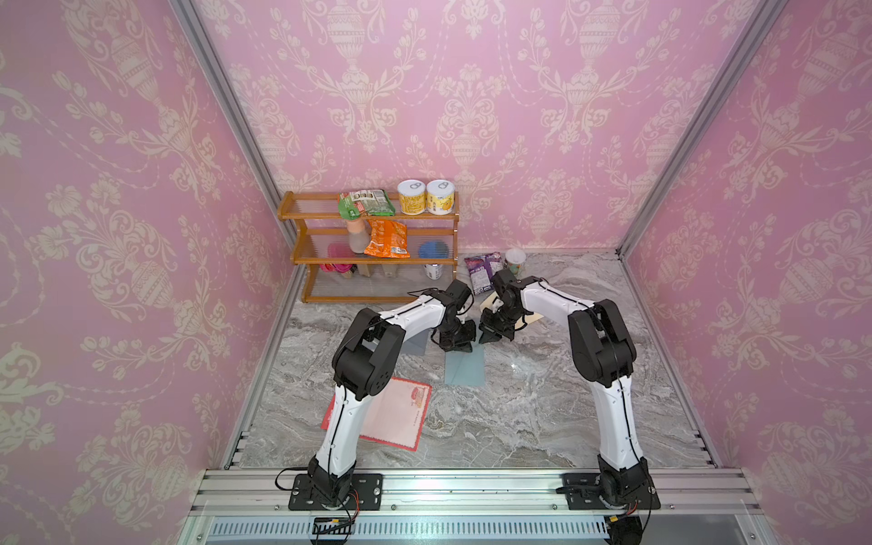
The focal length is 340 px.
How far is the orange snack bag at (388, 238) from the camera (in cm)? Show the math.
Edge pixels: (369, 238), (408, 238)
True size ≈ 11.7 cm
Apparent size = 408 - 369 = 39 px
Depth = focal length · true size / apparent size = 340 · 11.7 / 39 = 102.0 cm
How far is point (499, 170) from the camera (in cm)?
101.0
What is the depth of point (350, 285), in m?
1.130
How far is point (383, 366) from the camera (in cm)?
55.9
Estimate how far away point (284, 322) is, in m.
1.067
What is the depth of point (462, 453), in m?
0.809
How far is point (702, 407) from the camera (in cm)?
89.2
